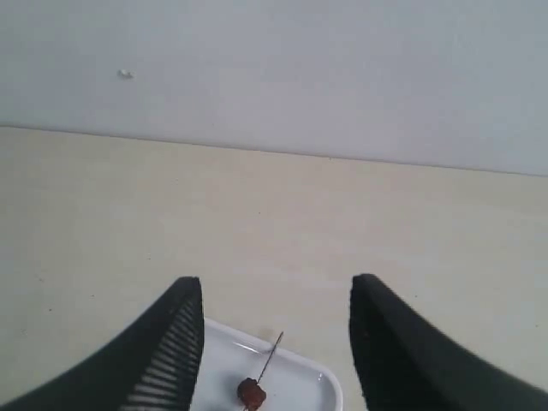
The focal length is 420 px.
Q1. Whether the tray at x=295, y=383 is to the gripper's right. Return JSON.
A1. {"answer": true}

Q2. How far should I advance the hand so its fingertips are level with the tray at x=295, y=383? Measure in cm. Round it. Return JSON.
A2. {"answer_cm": 22}

